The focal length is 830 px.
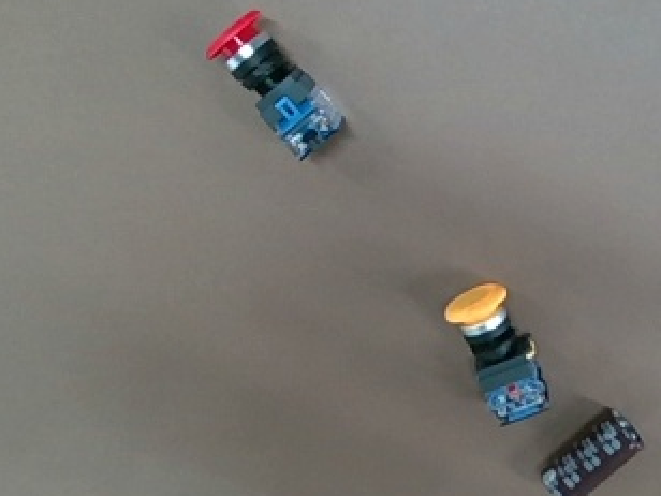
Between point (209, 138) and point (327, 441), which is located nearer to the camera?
point (209, 138)

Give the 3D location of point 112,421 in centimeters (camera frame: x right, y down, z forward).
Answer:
(-14.4, 11.6, 56.8)

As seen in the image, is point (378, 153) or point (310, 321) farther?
point (310, 321)

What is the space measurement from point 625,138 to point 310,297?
21.1 centimetres

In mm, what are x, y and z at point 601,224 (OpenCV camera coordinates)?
(159, -14, 474)

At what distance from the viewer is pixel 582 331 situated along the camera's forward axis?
49.2cm

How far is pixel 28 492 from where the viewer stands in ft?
1.949

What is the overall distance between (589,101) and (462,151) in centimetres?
7.7

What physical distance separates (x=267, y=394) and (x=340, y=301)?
0.081 meters

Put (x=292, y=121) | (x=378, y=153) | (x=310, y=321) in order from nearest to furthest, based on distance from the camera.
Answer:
1. (x=292, y=121)
2. (x=378, y=153)
3. (x=310, y=321)

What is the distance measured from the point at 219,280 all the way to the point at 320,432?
0.118 meters

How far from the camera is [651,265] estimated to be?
474 mm

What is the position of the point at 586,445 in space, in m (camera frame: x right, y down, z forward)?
(0.157, 0.121, 0.491)

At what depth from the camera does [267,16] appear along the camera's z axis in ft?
1.583

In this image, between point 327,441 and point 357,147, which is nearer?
point 357,147

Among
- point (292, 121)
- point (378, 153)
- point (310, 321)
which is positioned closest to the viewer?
point (292, 121)

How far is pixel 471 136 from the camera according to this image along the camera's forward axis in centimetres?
47.6

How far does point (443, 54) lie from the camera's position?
1.538 feet

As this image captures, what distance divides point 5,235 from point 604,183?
14.58 inches

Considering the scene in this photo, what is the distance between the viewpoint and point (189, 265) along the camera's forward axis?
0.529 meters

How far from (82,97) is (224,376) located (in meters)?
0.191

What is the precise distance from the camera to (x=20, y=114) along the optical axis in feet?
1.723

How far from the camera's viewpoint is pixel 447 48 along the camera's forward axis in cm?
46.7
